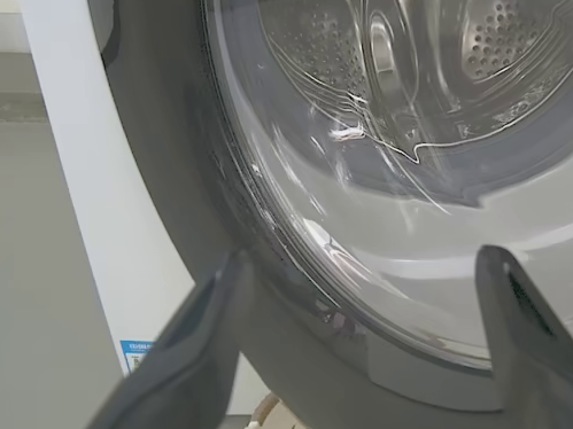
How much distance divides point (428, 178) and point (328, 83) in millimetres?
119

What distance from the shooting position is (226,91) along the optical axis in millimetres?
433

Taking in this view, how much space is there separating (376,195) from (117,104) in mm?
215

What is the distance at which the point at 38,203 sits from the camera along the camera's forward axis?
1.046 metres

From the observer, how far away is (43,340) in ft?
2.574

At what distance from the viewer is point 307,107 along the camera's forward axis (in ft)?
1.507

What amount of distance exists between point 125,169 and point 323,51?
0.182 metres

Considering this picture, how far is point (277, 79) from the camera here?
44.5 centimetres

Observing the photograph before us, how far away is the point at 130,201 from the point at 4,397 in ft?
1.197

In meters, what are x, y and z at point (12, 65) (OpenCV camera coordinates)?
(-0.628, -0.345, 1.394)

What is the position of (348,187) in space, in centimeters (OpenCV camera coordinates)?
(5.2, -2.2, 48.4)

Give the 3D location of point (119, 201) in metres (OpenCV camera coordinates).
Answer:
(-0.135, -0.011, 0.495)

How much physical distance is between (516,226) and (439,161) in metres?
0.094

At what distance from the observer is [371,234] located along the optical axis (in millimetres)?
498

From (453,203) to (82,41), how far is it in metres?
0.317

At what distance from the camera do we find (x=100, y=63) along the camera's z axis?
1.402 feet

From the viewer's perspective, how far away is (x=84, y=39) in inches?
16.46

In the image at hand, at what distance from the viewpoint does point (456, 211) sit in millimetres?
488
